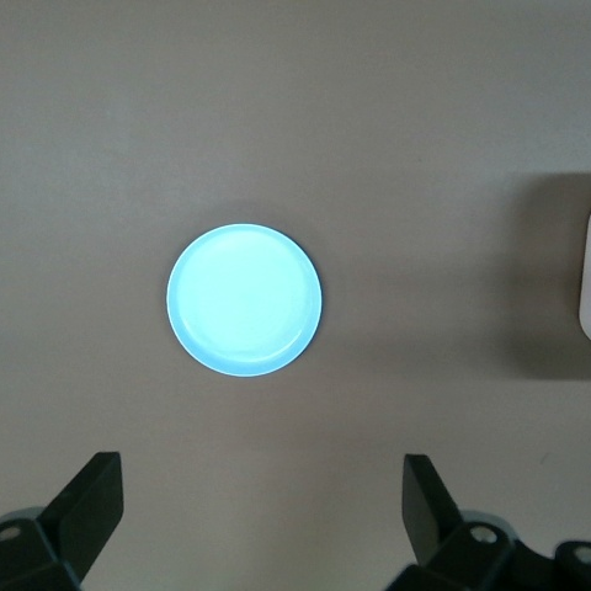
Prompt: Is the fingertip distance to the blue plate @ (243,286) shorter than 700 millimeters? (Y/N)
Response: Y.

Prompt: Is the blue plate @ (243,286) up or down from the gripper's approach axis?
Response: Up.

